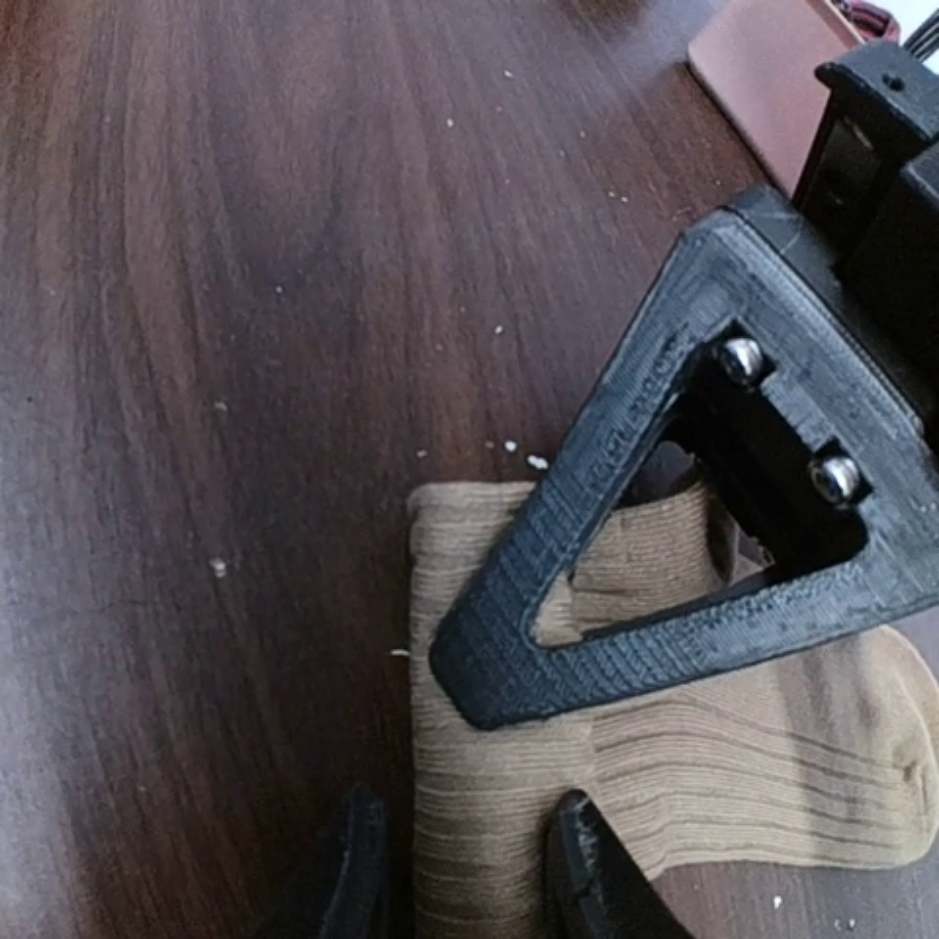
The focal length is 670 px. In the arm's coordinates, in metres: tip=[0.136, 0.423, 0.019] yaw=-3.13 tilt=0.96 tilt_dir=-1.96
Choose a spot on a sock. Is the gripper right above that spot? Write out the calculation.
Sock: at (760, 754)
Spot straight below the gripper: (466, 820)
Error right in the picture: about 0.085 m
Error up in the picture: about 0.005 m
Picture right, in the arm's axes = (cos(yaw), sin(yaw)) = (cos(-3.13), sin(-3.13)) = (-1.000, -0.012)
Picture up, in the arm's axes = (-sin(yaw), cos(yaw)) = (0.012, -1.000)
Move = error right * picture right + error up * picture up = 0.085 * (-1.000, -0.012) + 0.005 * (0.012, -1.000) = (-0.085, -0.006) m
Goal = tip + move = (0.136, 0.423) + (-0.085, -0.006) = (0.051, 0.417) m
Length of the move = sqrt((-0.085)^2 + (-0.006)^2) = 0.085 m
Lined up (within 0.02 m)? 0.085 >= 0.02, so no
